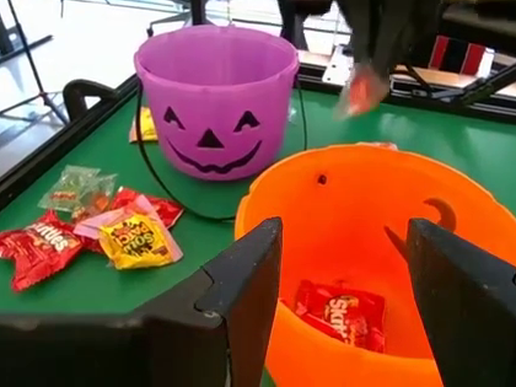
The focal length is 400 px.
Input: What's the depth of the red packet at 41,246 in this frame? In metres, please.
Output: I'd say 0.354m.
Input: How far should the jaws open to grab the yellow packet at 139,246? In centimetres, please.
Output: Best guess: 5.6cm.
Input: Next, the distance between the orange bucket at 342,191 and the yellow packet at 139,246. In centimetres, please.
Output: 19.0cm or so.
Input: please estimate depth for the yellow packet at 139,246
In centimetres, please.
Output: It's roughly 35.9cm from the lens.
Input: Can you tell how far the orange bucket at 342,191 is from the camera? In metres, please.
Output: Around 0.321m.
